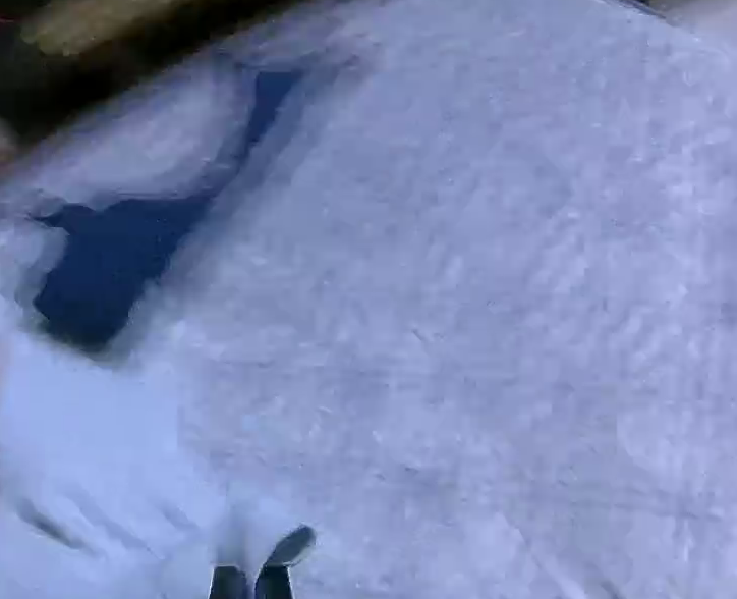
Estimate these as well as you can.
Q1. From this vantage point, how far off is the spot at pixel 222,134 (millimetres)? Just the number.
A1. 479

Q2. From this vantage point, how far off is the spot at pixel 180,1 (millimetres)? Just the number.
A2. 896

Q3. Give an estimate of the distance between the spot at pixel 433,557 and the spot at pixel 258,352. Use millimetres. Just the number.
A3. 127

Q4. Depth reading at the spot at pixel 716,207 (millimetres)? Just the number.
A4. 294

Q5. Give me the depth of the spot at pixel 715,289. Use millimetres. Just the number.
A5. 263

Q6. Which is further into the scene, the spot at pixel 433,557 or the spot at pixel 258,352?
A6. spot at pixel 258,352

Q7. Let me know the depth of the spot at pixel 299,464. Use millimetres. Just the number.
A7. 260

